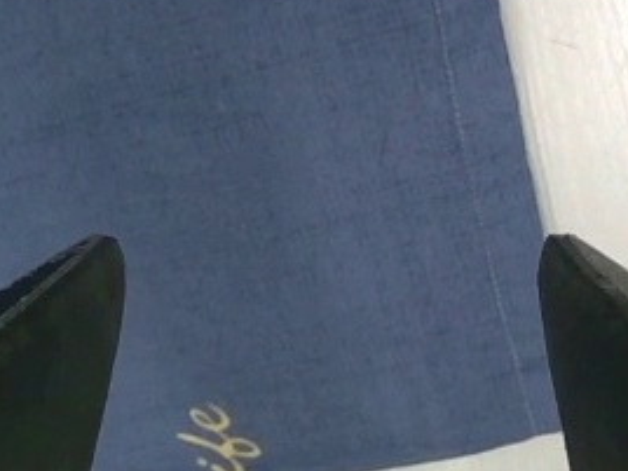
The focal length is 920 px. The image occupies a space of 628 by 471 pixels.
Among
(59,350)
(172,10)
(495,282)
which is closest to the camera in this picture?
(59,350)

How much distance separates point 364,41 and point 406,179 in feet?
0.167

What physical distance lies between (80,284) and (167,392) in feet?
0.835

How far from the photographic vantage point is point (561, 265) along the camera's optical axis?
0.135 m

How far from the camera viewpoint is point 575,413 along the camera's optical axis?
0.426 feet

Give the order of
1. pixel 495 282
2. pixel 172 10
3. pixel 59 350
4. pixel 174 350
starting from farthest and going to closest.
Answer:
pixel 174 350, pixel 495 282, pixel 172 10, pixel 59 350

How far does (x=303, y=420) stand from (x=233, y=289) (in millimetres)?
64

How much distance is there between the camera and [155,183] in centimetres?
32.7

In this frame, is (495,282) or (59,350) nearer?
(59,350)

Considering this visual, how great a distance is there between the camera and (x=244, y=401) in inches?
14.59

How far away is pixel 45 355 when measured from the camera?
4.41 inches

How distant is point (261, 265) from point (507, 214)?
0.090m

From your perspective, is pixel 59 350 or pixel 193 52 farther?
pixel 193 52

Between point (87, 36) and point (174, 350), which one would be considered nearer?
point (87, 36)

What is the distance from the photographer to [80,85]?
0.311 metres

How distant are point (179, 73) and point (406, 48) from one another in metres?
0.076

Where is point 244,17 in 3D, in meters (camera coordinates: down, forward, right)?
(-0.070, 0.292, -0.022)

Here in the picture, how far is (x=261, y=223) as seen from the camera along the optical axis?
33.0 cm

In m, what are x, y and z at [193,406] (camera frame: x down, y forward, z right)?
(0.066, 0.375, -0.047)

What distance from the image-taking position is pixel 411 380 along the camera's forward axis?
35.5cm

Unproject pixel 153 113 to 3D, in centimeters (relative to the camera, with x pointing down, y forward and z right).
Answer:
(-4.2, 31.3, -5.5)

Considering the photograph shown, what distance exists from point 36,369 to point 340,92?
20.6 centimetres

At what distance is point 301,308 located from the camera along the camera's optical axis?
34.6cm
